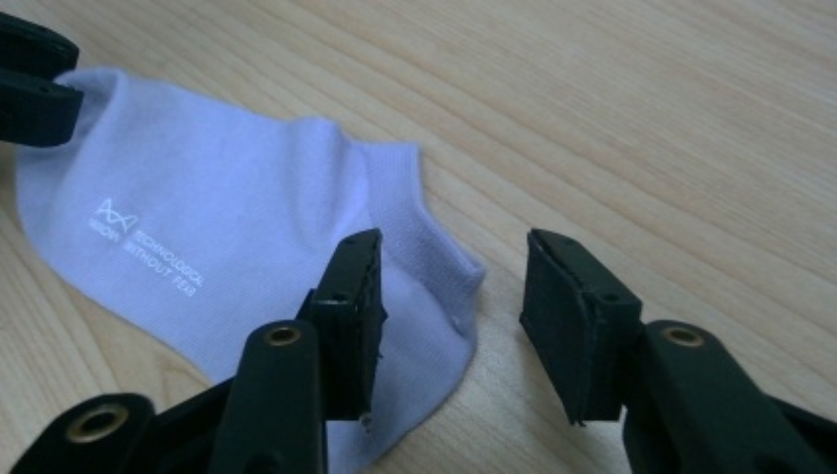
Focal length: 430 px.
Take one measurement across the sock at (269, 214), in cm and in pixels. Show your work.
True size ≈ 8.3 cm
Edge pixels: (174, 348), (335, 123)
Size in pixels = √((335 − 174)² + (348 − 123)²) = 277 px
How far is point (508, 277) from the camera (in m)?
0.121
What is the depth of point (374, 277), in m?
0.086
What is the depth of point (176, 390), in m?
0.118
